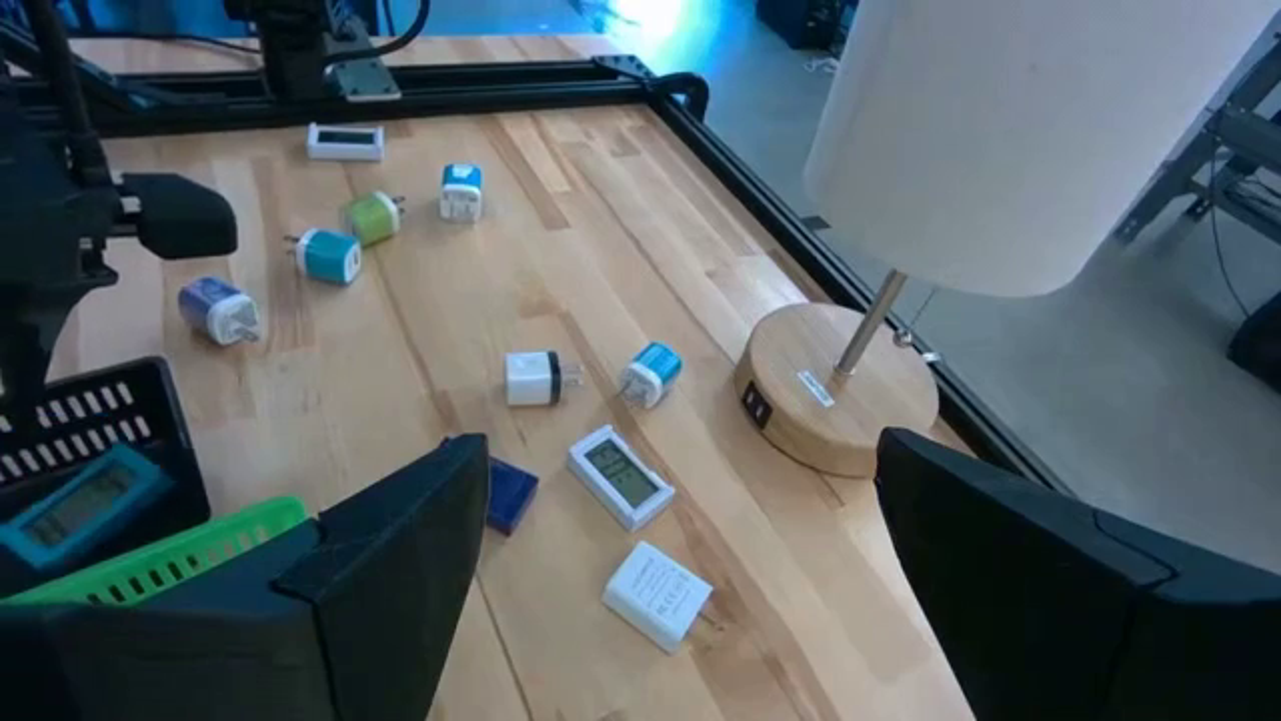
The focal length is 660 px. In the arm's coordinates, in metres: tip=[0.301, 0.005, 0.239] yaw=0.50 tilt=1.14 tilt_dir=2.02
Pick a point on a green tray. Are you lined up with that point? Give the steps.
Green tray: pixel (127, 579)
Spot straight below the gripper: below the image
Offset right in the image ~ -0.200 m
Offset up in the image ~ 0.057 m
Image right, in the arm's axes = (cos(yaw), sin(yaw)) = (cos(0.50), sin(0.50)) = (0.878, 0.479)
Image up, in the arm's axes = (-sin(yaw), cos(yaw)) = (-0.479, 0.878)
Move = offset right * image right + offset up * image up = -0.200 * (0.878, 0.479) + 0.057 * (-0.479, 0.878) = (-0.203, -0.046) m
New position = tip + move = (0.301, 0.005) + (-0.203, -0.046) = (0.098, -0.041) m
Length of the move = sqrt((-0.203)**2 + (-0.046)**2) = 0.208 m
Lined up (within 0.02 m)? 0.208 >= 0.02, so no
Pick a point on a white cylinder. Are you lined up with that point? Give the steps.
White cylinder: pixel (1011, 111)
Spot straight below the gripper: below the image
Offset right in the image ~ 0.139 m
Offset up in the image ~ 0.188 m
Image right, in the arm's axes = (cos(yaw), sin(yaw)) = (cos(0.50), sin(0.50)) = (0.878, 0.479)
Image up, in the arm's axes = (-sin(yaw), cos(yaw)) = (-0.479, 0.878)
Move = offset right * image right + offset up * image up = 0.139 * (0.878, 0.479) + 0.188 * (-0.479, 0.878) = (0.032, 0.232) m
New position = tip + move = (0.301, 0.005) + (0.032, 0.232) = (0.333, 0.237) m
Length of the move = sqrt(0.032**2 + 0.232**2) = 0.234 m
Lined up (within 0.02 m)? 0.234 >= 0.02, so no
